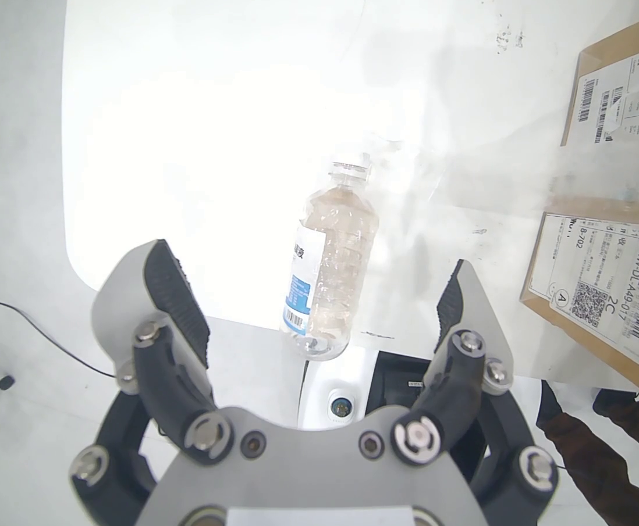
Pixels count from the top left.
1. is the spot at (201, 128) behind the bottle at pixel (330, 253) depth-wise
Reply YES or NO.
YES
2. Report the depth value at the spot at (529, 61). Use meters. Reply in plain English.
I'd estimate 0.218m.
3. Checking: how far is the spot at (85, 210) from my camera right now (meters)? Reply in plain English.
Looks like 0.287m.
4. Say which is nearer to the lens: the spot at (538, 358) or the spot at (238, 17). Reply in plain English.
Going with the spot at (238, 17).
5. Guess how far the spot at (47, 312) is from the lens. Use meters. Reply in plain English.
The depth is 1.039m.
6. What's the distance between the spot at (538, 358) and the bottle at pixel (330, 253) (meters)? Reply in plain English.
0.275m or so.
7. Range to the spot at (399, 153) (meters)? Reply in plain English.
Maybe 0.248m.
